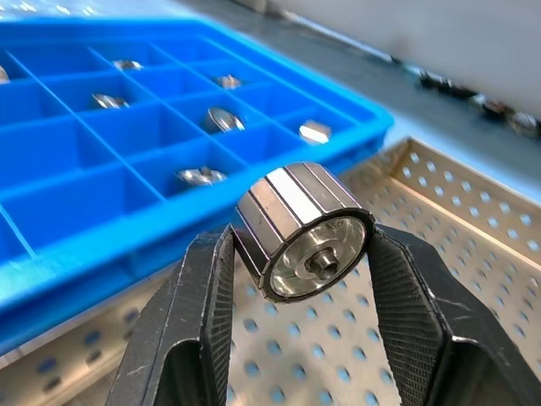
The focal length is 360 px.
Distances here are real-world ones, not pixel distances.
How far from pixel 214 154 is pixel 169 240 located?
0.088m

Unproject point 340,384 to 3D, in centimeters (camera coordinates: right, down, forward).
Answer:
(2.9, 7.6, 15.3)

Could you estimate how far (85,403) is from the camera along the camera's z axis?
0.124 m

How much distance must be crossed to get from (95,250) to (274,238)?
0.196 feet

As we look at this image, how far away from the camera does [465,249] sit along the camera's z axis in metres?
0.252

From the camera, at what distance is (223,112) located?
0.253 meters

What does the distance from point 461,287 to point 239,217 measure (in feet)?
0.181

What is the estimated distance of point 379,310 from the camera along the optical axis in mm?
90

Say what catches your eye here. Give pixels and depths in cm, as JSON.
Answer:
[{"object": "ribbed roller", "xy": [302, 232], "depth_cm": 8.7}]

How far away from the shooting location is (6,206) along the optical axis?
0.136m

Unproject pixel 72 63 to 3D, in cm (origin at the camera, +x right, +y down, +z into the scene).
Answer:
(-14.8, -10.4, 26.1)

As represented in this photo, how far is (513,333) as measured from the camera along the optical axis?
7.94 inches

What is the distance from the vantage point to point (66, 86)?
0.223 m

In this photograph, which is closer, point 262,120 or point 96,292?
point 96,292

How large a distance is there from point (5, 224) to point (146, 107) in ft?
0.376

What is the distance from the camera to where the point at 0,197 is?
0.135 m

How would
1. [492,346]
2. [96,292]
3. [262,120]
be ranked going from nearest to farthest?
[492,346] < [96,292] < [262,120]

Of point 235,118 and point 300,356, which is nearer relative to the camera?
point 300,356
